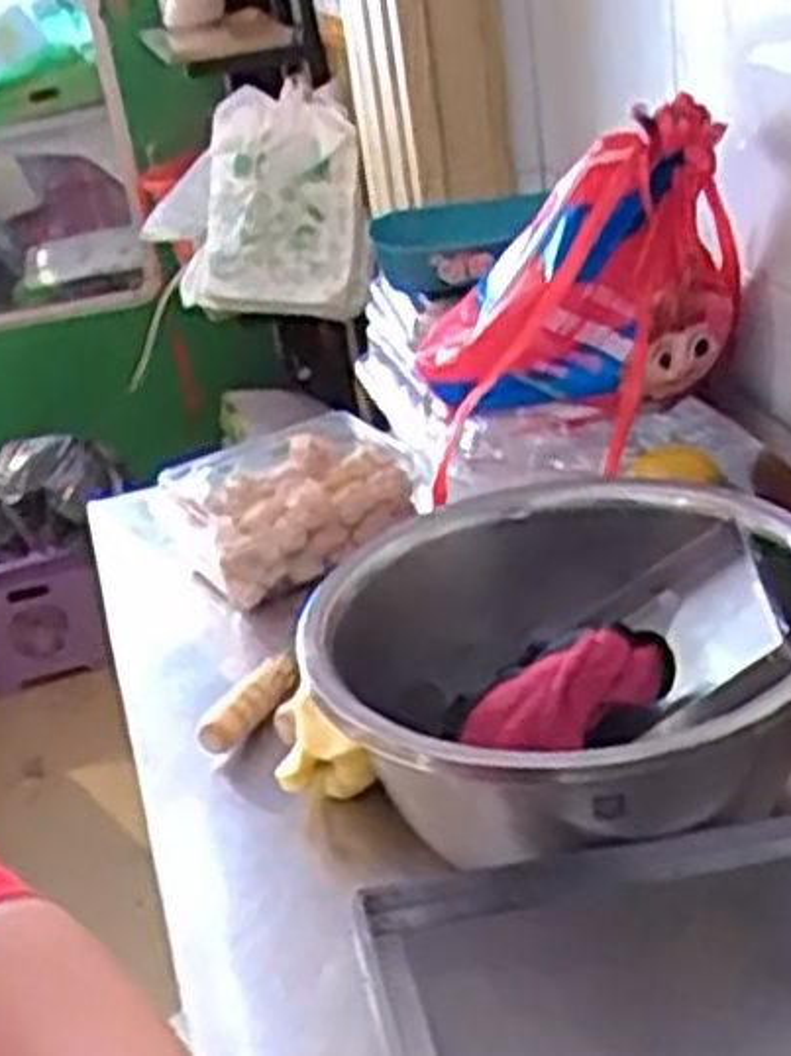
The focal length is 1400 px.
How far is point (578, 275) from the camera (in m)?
0.86
